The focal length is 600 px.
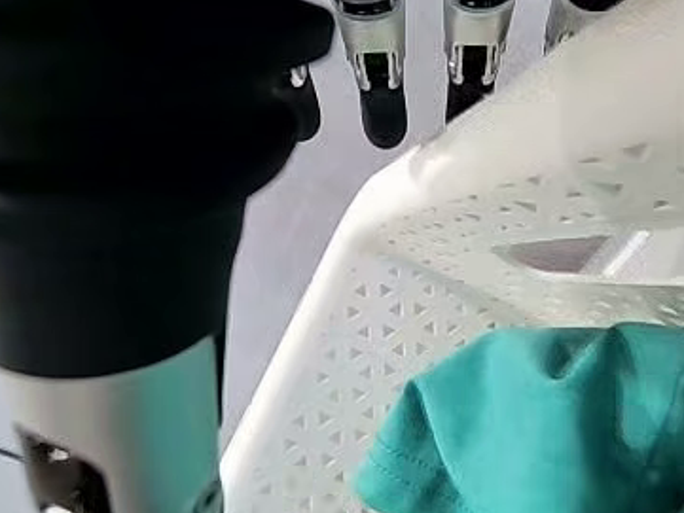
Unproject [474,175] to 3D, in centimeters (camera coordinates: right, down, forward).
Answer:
(2.4, -1.5, 10.8)

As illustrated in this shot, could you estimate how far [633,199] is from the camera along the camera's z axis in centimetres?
8.2

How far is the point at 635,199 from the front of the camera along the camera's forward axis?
0.081 metres

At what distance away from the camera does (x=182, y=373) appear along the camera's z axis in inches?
2.69

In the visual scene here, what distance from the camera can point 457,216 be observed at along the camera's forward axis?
0.423 ft

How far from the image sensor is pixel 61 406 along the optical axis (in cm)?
6.6

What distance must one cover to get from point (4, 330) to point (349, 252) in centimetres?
14.6

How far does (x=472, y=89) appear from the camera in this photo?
0.165m

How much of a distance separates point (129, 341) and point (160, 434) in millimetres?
16

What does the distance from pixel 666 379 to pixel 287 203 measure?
0.287 metres

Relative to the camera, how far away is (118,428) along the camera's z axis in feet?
0.226

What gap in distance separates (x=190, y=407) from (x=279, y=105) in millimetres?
37

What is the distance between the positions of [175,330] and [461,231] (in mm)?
89

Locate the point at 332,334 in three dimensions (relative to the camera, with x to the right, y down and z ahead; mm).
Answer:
(-3, 26, 197)

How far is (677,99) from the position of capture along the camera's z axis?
2.45 inches

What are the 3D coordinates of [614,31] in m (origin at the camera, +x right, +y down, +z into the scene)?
(0.033, -0.027, 0.071)

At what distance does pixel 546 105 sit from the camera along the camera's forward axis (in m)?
0.084
